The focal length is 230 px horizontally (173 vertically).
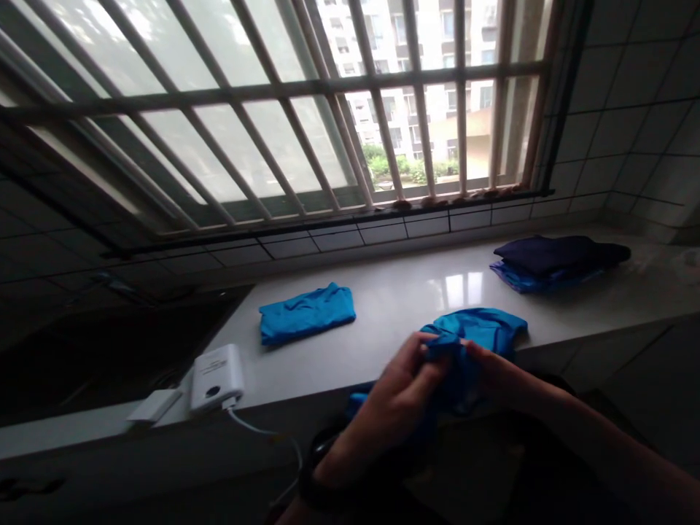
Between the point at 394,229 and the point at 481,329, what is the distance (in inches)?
19.89

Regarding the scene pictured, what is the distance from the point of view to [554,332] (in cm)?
36.2

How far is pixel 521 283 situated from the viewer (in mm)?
448

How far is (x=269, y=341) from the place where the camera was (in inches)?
21.68

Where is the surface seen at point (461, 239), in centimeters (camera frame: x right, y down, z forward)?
(39.4, -11.7, 76.7)

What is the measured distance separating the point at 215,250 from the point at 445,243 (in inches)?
28.58

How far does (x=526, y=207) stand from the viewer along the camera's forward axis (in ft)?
2.140

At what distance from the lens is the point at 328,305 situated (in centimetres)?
60.4

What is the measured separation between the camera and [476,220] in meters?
0.708

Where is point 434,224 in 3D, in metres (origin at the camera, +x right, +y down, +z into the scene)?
(0.274, -0.173, 0.728)

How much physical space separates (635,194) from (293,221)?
3.527 feet

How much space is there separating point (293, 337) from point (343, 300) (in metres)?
0.149

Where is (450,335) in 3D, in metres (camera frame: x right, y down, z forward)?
(0.091, 0.092, 0.196)

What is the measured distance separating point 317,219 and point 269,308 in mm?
356

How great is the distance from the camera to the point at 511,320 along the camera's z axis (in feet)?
1.237

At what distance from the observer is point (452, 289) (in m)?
0.969

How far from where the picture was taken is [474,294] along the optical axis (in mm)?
1065

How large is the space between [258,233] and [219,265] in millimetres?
190
